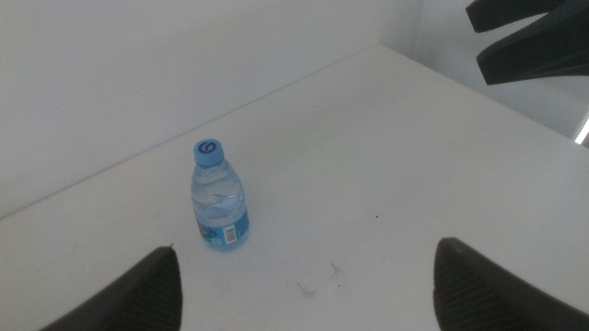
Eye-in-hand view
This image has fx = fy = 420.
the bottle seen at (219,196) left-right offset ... Left 90 millimeters.
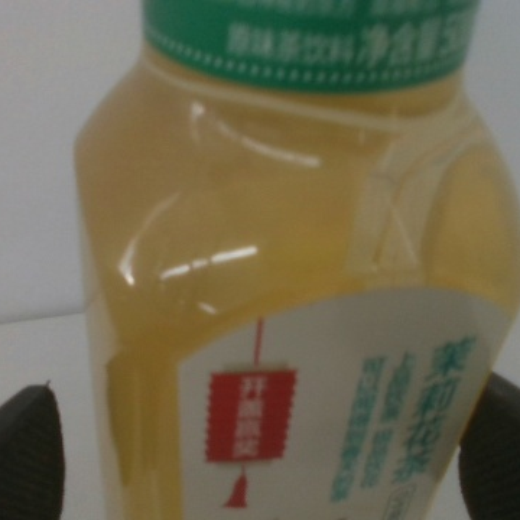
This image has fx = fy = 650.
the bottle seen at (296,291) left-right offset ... Right 18 millimeters.
